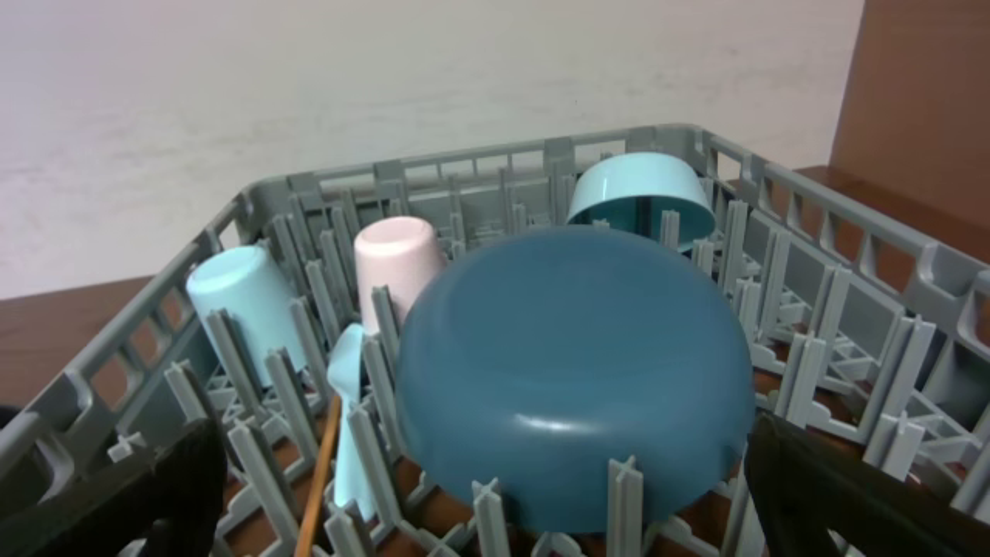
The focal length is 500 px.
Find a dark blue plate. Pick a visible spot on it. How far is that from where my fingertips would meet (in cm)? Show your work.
Where the fingertips would meet: at (489, 460), depth ≈ 9.5 cm
Dark blue plate: at (576, 369), depth ≈ 22.1 cm
Forward = object depth − fingertip depth = 22.1 − 9.5 = 12.6 cm
Right of the fingertips ≈ 3.8 cm
Down from the fingertips ≈ 0.6 cm
Straight-line distance = √(forward² + right² + down²) = √(12.6² + 3.8² + 0.6²) = 13.2 cm
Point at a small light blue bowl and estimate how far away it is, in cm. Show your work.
Position in the image: (641, 184)
Opposite edges: (579, 180), (710, 211)
Span in the image = √((710 − 579)² + (211 − 180)²) = 135 px
Real span ≈ 10.4 cm
Depth = focal length × real span / span in the image = 500 × 10.4 / 135 = 38.5 cm
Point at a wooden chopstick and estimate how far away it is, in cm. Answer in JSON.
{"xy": [320, 472], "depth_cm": 28.8}
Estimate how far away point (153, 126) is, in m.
0.52
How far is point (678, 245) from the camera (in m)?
0.38
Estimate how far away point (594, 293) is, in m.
0.26
